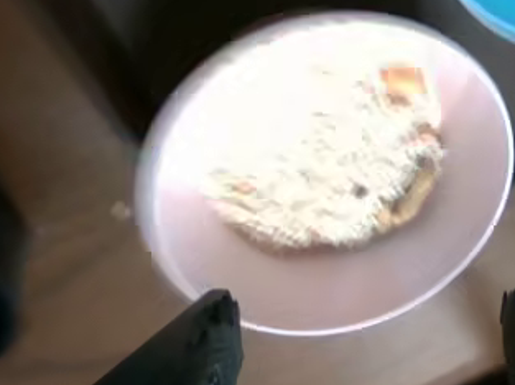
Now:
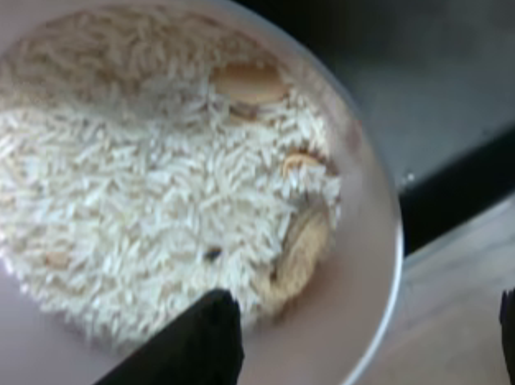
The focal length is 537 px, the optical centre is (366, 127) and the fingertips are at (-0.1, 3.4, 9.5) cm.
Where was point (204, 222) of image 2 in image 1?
[360, 171]
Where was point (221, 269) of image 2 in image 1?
[364, 202]
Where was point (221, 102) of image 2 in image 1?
[386, 93]
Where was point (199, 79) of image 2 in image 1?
[375, 75]
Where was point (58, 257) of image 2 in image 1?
[243, 186]
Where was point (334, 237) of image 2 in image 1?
[436, 187]
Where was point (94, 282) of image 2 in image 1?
[268, 205]
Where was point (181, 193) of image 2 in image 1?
[349, 150]
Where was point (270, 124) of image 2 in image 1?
[413, 110]
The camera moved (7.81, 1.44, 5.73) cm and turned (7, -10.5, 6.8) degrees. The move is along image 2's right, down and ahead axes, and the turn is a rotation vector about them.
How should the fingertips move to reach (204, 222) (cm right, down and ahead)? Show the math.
In image 1: (360, 171)
Lens distortion: small
With the camera's turn undone = (360, 171) rotated by (-7, 10.5, -6.8) degrees = (469, 234)
Parallax in x = 469 - 204 = 265 px
Pixels from centre = 469 - 366 = 103 px
Depth = (focal length × move right - pixels from centre × move ahead) / parallax = (537 × 7.81 - 103 × 5.73) / 265 = (4193.97 - 590.19) / 265 = 3603.78 / 265 = 13.6 cm
Right of the camera = (x - centre x) × depth / focal length = (204 - 366) × 13.6 / 537 = -4.1 cm
Down from the camera = (y - centre y) × depth / focal length = (222 - 127) × 13.6 / 537 = 2.4 cm
Offset = (right, down, depth) - fingertips = (-4.1, 2.4, 13.6) - (-0.1, 3.4, 9.5) = (-4.0, -1.0, 4.1) cm
Between the fingers? no
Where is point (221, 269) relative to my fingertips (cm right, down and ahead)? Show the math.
In image 1: (364, 202)
Lens distortion: small
With the camera's turn undone = (364, 202) rotated by (-7, 10.5, -6.8) degrees = (478, 266)
Parallax in x = 478 - 221 = 257 px
Pixels from centre = 478 - 366 = 112 px
Depth = (focal length × move right - pixels from centre × move ahead) / parallax = (537 × 7.81 - 112 × 5.73) / 257 = (4193.97 - 641.76) / 257 = 3552.21 / 257 = 13.8 cm
Right of the camera = (x - centre x) × depth / focal length = (221 - 366) × 13.8 / 537 = -3.7 cm
Down from the camera = (y - centre y) × depth / focal length = (269 - 127) × 13.8 / 537 = 3.6 cm
Offset = (right, down, depth) - fingertips = (-3.7, 3.6, 13.8) - (-0.1, 3.4, 9.5) = (-3.6, 0.2, 4.3) cm
Between the fingers? no
